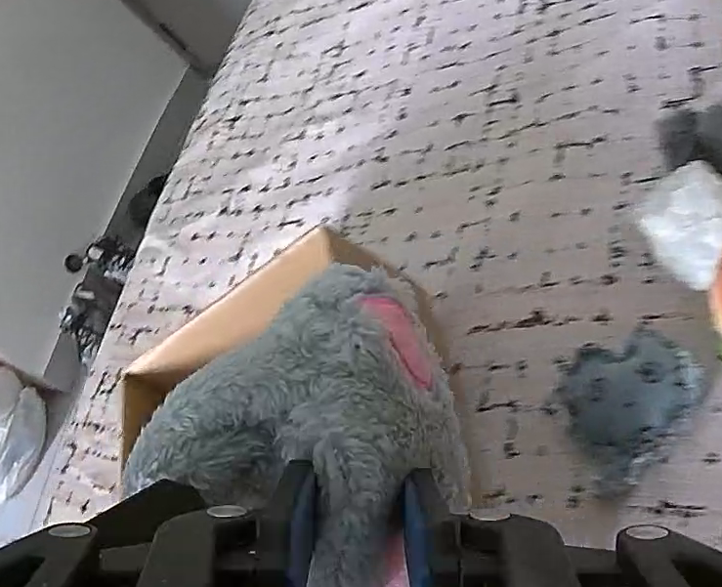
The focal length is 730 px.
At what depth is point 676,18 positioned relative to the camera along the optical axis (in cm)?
37.5

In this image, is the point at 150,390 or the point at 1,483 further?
the point at 1,483

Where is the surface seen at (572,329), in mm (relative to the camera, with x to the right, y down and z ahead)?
(98, 17, 330)

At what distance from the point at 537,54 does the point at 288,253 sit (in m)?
0.221

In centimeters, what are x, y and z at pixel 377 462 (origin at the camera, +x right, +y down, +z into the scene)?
(0.3, 3.1, 13.1)

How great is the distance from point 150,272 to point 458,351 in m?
0.317

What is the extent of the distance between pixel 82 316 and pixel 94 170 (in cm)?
39.3

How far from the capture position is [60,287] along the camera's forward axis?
1.498 meters

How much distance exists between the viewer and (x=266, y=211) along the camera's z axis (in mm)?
546

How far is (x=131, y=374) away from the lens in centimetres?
38.6

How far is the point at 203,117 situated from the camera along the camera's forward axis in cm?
68.0

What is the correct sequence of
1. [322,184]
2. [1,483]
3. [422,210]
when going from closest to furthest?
[422,210], [322,184], [1,483]

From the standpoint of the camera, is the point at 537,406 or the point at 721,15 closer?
the point at 537,406

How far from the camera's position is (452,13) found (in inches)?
20.96

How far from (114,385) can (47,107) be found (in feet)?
3.897

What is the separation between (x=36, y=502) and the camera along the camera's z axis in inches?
53.37

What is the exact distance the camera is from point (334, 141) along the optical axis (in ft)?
1.754

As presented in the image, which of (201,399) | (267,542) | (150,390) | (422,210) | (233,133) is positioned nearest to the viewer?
(267,542)

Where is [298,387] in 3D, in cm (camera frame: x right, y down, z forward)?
(-1.2, 1.8, 14.2)

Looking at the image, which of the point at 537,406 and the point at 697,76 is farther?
the point at 697,76

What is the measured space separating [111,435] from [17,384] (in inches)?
41.37

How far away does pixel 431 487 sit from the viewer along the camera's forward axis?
121 mm

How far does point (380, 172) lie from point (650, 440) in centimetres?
26.8
